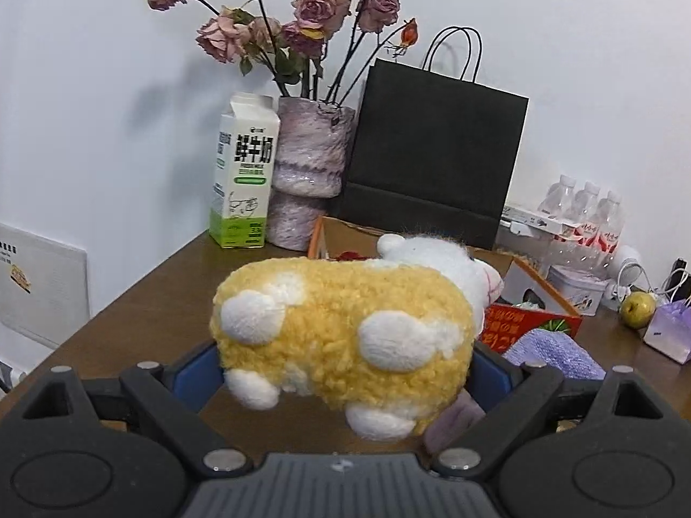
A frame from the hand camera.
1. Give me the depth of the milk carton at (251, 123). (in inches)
21.4 in.
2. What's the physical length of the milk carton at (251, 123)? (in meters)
0.235 m.
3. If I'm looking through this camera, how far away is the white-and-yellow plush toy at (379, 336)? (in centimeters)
10.9 cm.
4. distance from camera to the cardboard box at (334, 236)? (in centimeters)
60.7 cm.
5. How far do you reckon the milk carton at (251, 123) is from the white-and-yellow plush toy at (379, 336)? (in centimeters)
49.9 cm.
